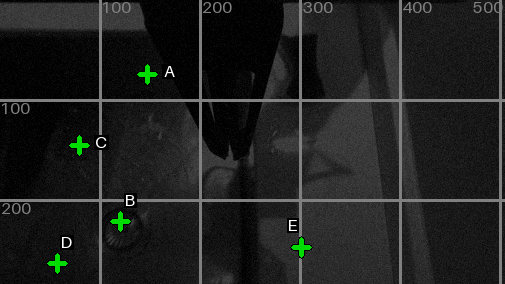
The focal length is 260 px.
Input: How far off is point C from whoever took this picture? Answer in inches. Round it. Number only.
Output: 21
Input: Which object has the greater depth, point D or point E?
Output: point D
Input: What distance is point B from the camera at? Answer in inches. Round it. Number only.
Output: 20
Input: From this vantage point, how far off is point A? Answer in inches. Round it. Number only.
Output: 18
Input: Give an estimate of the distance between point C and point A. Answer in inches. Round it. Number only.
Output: 9
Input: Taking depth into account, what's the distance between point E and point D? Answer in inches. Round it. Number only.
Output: 19
